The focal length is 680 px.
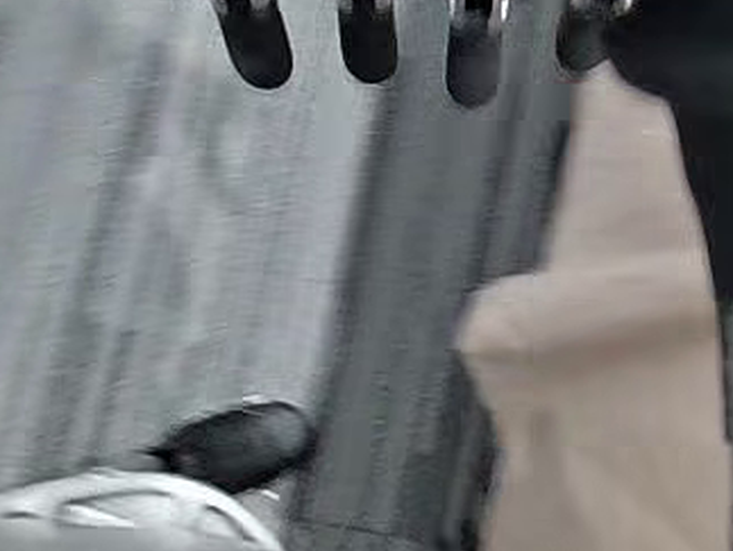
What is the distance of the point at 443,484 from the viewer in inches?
24.37

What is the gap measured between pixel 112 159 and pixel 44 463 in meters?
0.242

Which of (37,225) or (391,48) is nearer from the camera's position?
(391,48)

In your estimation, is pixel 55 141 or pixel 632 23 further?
pixel 55 141

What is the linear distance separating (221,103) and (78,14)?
0.411ft

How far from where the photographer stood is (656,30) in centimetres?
5.5

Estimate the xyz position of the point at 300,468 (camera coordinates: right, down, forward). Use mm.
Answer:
(-55, 164, 586)

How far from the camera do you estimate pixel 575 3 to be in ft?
0.482

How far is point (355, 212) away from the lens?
2.026ft

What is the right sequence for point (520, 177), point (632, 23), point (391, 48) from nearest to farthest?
point (632, 23)
point (391, 48)
point (520, 177)

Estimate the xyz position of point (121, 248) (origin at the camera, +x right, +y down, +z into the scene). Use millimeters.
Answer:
(-195, -21, 562)

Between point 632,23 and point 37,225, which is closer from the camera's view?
point 632,23

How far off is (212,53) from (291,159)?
4.32 inches

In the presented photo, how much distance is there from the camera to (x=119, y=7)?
576mm

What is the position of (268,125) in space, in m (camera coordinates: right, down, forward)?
(-0.084, -0.130, 0.604)

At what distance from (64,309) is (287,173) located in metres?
0.209

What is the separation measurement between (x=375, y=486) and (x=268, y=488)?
9.4 centimetres

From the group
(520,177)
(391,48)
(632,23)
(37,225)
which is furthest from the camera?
(520,177)

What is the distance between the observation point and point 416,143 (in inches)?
25.08

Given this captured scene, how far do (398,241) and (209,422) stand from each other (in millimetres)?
226

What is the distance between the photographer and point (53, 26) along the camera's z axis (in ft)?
1.839

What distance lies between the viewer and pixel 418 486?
61.7 centimetres

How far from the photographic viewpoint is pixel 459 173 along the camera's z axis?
645mm
